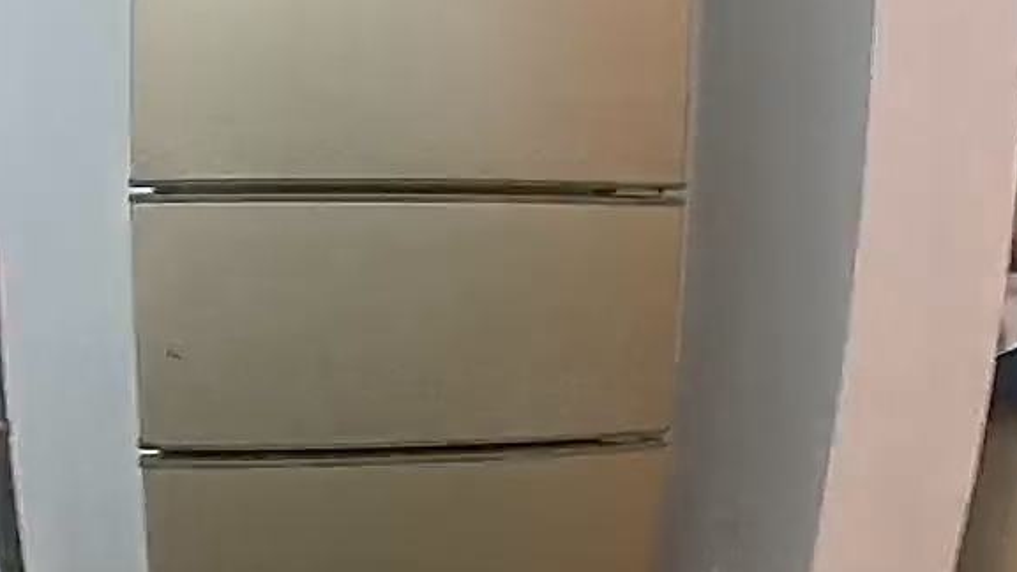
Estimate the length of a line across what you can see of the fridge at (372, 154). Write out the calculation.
Physical size ≈ 52.1 cm
Opposite edges: (134, 151), (686, 160)
Size in pixels = √((686 − 134)² + (160 − 151)²) = 552 px
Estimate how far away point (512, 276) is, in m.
1.01
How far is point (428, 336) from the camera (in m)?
1.02
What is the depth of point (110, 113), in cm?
140.5
